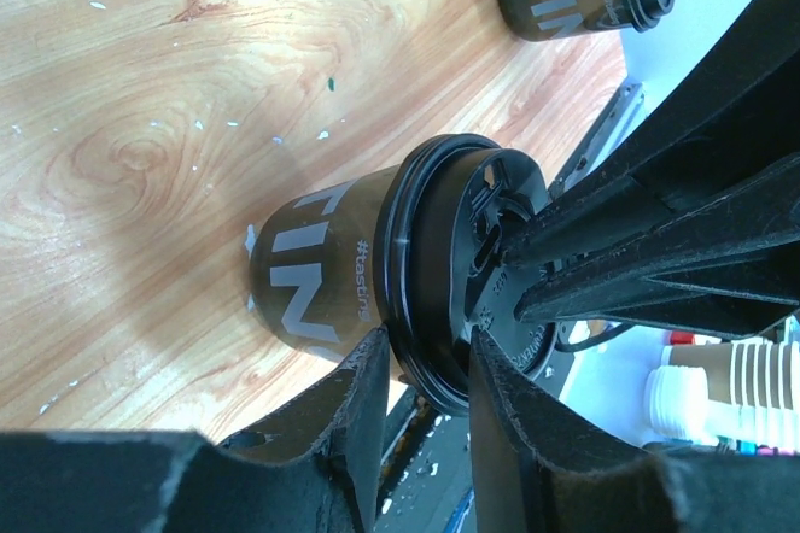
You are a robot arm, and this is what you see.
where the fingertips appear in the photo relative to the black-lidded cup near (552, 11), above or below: below
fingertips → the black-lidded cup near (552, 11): 11.3 inches
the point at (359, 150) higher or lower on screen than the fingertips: higher
